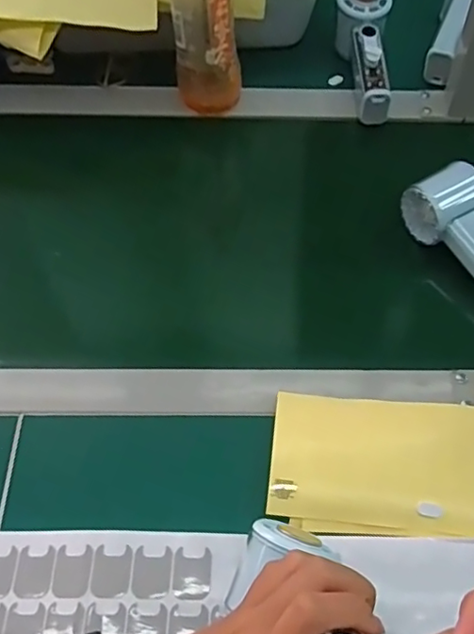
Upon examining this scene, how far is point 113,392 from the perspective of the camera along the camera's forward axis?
506 mm

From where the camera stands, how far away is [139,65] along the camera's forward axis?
71.1 centimetres

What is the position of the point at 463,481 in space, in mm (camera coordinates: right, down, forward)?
(167, 122, 406)

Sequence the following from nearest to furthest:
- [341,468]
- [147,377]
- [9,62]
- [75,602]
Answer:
[75,602] → [341,468] → [147,377] → [9,62]

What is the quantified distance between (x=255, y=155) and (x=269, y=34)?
518mm

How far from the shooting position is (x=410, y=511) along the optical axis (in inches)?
15.72

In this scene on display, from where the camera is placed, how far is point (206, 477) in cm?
54.8

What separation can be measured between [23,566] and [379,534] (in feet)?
0.81

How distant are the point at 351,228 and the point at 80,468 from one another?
710 mm

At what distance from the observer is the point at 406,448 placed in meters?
0.42

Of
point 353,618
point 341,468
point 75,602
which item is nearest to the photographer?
point 353,618

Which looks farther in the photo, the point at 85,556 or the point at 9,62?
the point at 9,62

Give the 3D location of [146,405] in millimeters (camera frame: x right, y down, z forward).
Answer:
(-78, 78, 509)

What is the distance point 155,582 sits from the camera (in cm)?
37.2

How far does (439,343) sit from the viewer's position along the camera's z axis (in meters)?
0.94

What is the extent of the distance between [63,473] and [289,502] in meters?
0.22

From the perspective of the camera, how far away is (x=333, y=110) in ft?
2.15

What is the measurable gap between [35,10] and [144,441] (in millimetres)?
401

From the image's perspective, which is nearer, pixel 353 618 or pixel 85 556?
pixel 353 618

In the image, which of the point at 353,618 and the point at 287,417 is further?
the point at 287,417

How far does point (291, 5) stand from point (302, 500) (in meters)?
0.51

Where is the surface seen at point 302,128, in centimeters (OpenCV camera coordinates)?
(12.3, -34.0, 112.5)

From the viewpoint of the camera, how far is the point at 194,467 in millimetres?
548
